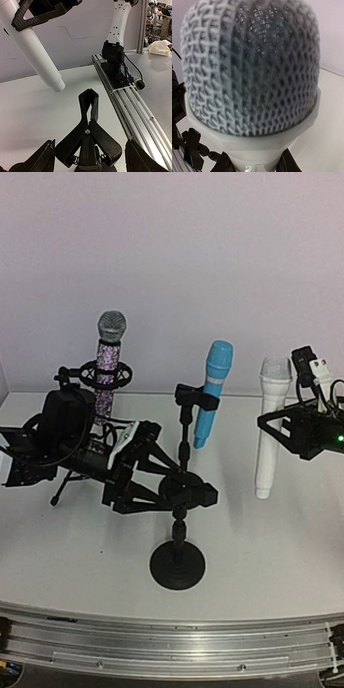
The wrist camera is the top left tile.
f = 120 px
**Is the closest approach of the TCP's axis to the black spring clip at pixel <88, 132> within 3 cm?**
yes

